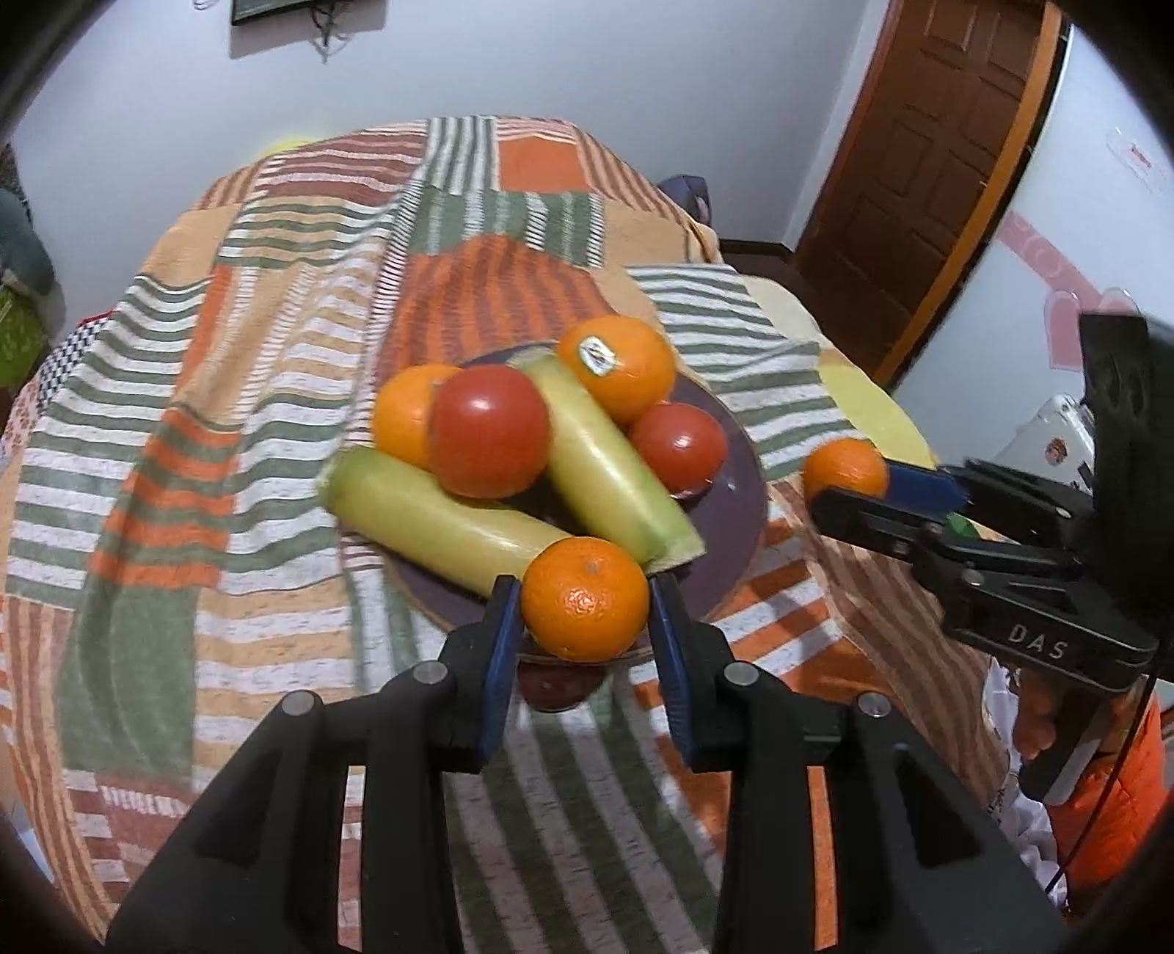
**Question:** Flicking between left and right images of a stereo camera here, which would appear to jump more: the dark plum or the mandarin at (585,599)?
**Answer:** the mandarin

**Question:** With only the camera's flash lighting them and equally reflective surfaces, which should I tell someone will look brighter, the dark plum or the mandarin at (585,599)?
**Answer:** the mandarin

